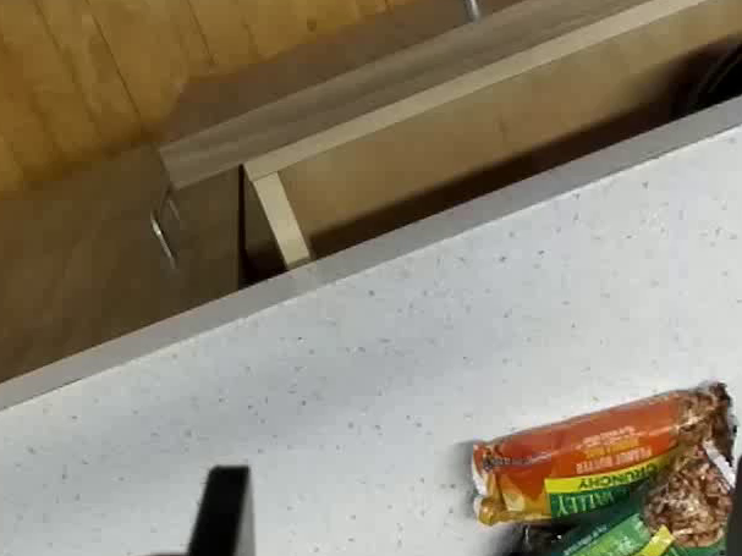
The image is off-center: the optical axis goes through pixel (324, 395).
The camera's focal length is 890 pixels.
Query: Express the location of the orange wrapper relative to the camera as a 3D vector in centimetres, with the axes being x right, y down, z forward.
Result: 10.9, 3.4, 40.8
